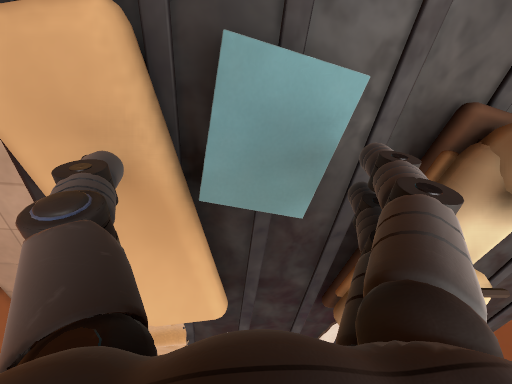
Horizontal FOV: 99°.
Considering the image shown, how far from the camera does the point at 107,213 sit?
89 millimetres

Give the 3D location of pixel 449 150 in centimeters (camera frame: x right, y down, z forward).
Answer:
(19.2, -4.1, 21.6)

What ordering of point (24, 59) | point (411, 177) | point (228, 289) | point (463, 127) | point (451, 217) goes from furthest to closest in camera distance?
point (228, 289) → point (463, 127) → point (24, 59) → point (411, 177) → point (451, 217)

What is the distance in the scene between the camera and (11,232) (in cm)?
121.3

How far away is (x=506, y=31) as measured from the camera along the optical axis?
0.18 meters

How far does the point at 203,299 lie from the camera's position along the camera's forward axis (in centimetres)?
29.0

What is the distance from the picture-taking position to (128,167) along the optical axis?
0.18 m

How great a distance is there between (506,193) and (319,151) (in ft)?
0.53

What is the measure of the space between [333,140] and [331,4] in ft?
0.33

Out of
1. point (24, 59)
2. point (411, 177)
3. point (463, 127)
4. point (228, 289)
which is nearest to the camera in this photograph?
point (411, 177)

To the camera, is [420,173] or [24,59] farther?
[24,59]

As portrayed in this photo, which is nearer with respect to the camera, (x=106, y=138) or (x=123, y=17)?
(x=123, y=17)

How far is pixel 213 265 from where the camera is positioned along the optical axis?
0.28m

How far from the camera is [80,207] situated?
0.08 m

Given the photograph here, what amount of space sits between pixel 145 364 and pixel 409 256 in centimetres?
6.0

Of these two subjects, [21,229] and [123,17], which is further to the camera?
[123,17]

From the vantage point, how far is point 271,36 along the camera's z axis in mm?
173

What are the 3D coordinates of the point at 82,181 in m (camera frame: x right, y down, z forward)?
(-0.081, -0.005, 0.101)

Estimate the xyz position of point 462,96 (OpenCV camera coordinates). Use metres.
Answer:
(0.195, -0.090, 0.206)

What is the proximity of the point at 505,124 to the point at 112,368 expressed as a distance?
0.32 m

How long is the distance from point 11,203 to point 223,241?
57.34 inches

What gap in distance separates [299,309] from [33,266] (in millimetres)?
405

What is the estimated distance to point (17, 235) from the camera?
1.23 metres
